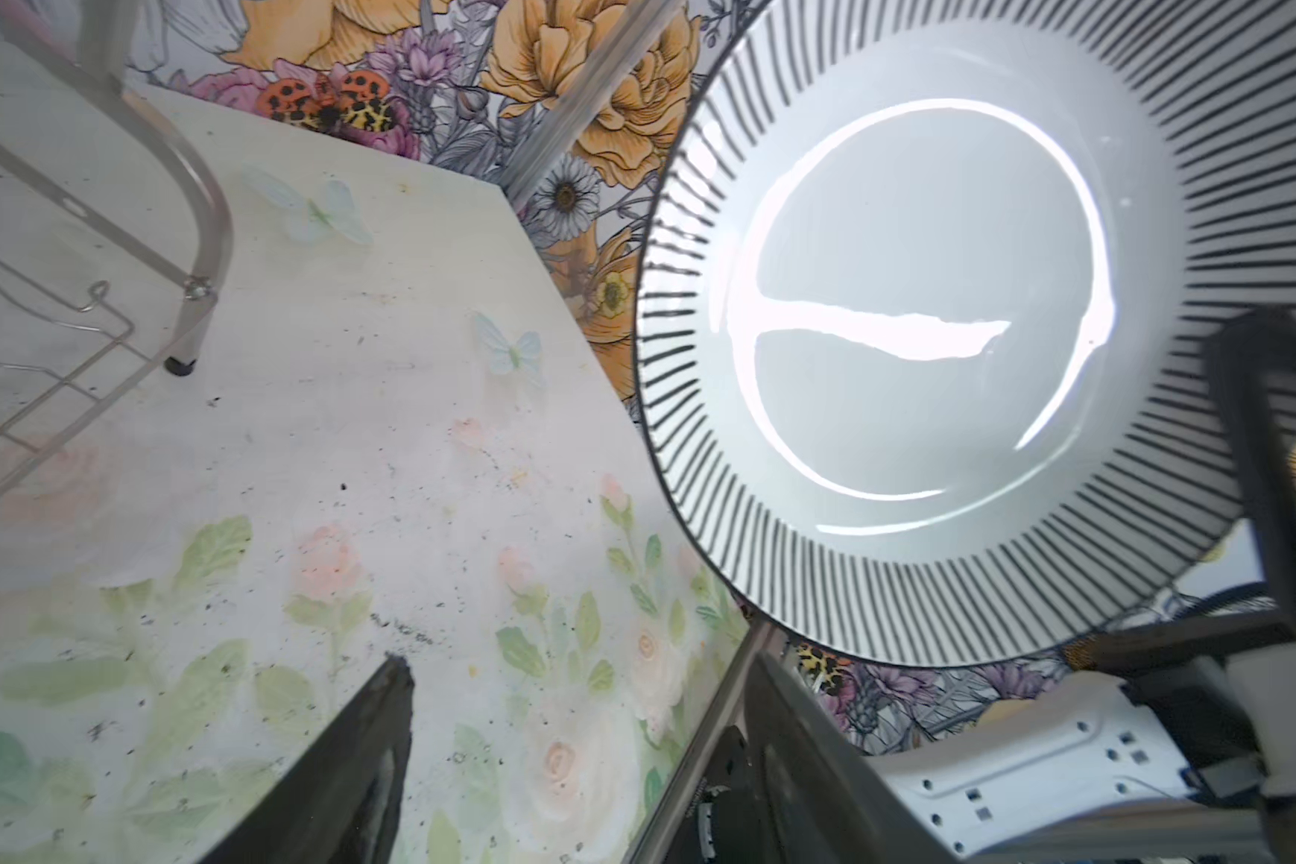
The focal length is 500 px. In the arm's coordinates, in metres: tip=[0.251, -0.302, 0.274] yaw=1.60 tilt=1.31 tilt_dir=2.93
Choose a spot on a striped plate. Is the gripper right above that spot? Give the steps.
Striped plate: pixel (929, 320)
Spot straight below the gripper: (212, 817)
Gap right in the image ≈ 0.083 m
Gap up in the image ≈ 0.101 m
Image right, in the arm's axes = (cos(yaw), sin(yaw)) = (cos(1.60), sin(1.60)) = (-0.029, 1.000)
Image up, in the arm's axes = (-sin(yaw), cos(yaw)) = (-1.000, -0.029)
Move = gap right · image right + gap up · image up = 0.083 · (-0.029, 1.000) + 0.101 · (-1.000, -0.029) = (-0.103, 0.080) m
Target = tip + move = (0.251, -0.302) + (-0.103, 0.080) = (0.148, -0.222) m
Length of the move = √((-0.103)² + 0.080²) = 0.130 m
Lined up (within 0.02 m)? 0.130 ≥ 0.02, so no
